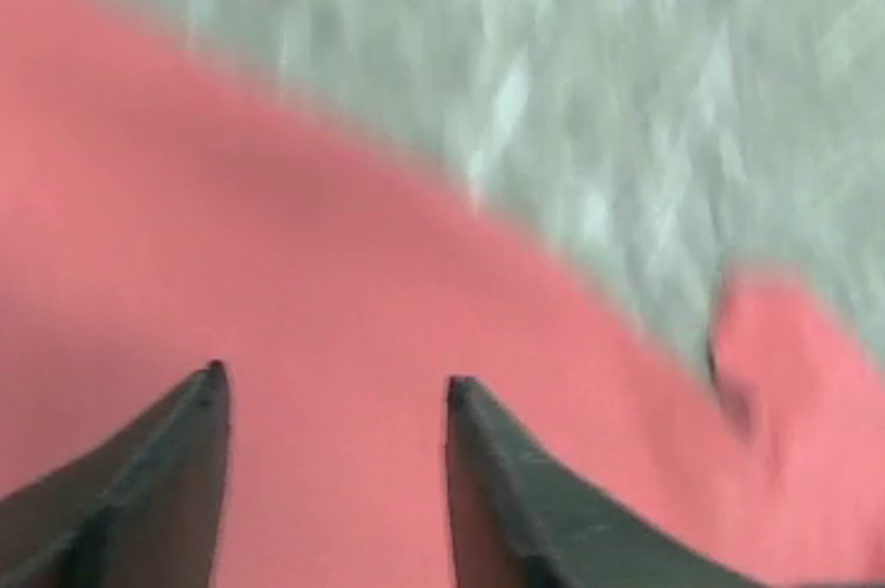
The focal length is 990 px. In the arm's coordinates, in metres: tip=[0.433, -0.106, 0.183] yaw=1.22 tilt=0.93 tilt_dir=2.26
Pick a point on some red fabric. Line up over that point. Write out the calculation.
Red fabric: pixel (33, 214)
Where the gripper would land: (36, 279)
Gap right in the picture: about -0.001 m
Gap up in the picture: about 0.019 m
Picture right, in the arm's axes = (cos(yaw), sin(yaw)) = (cos(1.22), sin(1.22)) = (0.344, 0.939)
Picture up, in the arm's axes = (-sin(yaw), cos(yaw)) = (-0.939, 0.344)
Move = gap right * picture right + gap up * picture up = -0.001 * (0.344, 0.939) + 0.019 * (-0.939, 0.344) = (-0.018, 0.006) m
New position = tip + move = (0.433, -0.106) + (-0.018, 0.006) = (0.415, -0.100) m
Distance to move = sqrt((-0.018)^2 + 0.006^2) = 0.019 m
Lined up before the move (within 0.02 m)? 0.019 < 0.02, so yes
